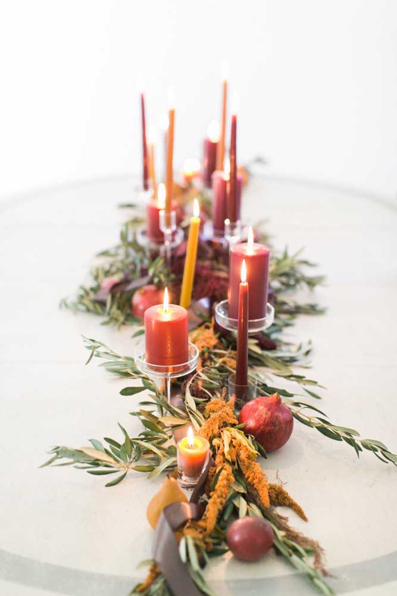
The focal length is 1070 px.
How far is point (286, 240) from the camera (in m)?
2.56
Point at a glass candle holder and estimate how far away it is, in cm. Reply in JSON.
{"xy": [191, 459], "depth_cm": 150.2}
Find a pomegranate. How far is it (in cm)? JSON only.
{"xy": [268, 421], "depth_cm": 157.6}
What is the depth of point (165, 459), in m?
1.57
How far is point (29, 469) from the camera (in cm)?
159.4
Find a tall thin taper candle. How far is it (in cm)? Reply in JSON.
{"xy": [169, 160], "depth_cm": 216.8}
